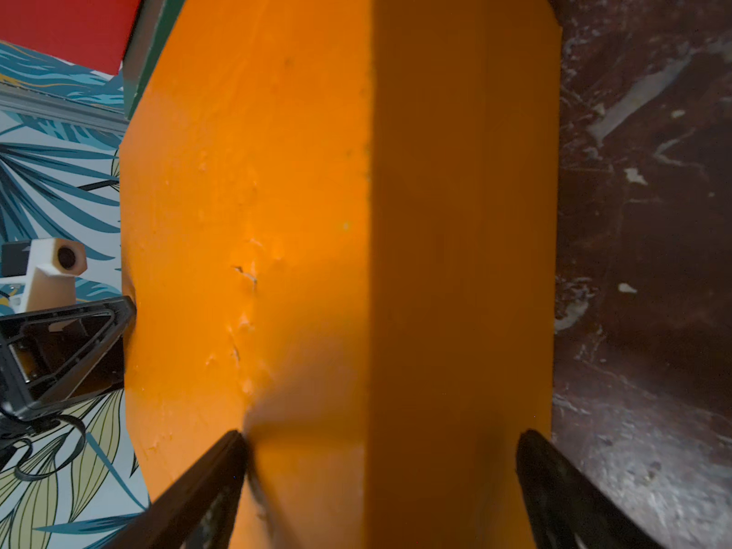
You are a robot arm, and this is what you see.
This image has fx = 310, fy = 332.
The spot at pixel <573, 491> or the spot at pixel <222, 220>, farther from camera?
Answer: the spot at pixel <222, 220>
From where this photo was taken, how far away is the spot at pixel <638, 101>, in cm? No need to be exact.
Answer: approx. 11 cm
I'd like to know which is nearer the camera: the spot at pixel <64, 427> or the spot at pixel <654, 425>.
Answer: the spot at pixel <654, 425>
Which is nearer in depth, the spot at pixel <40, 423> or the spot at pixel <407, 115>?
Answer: the spot at pixel <407, 115>
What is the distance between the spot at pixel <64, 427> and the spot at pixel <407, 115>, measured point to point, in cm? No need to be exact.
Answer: approx. 81 cm
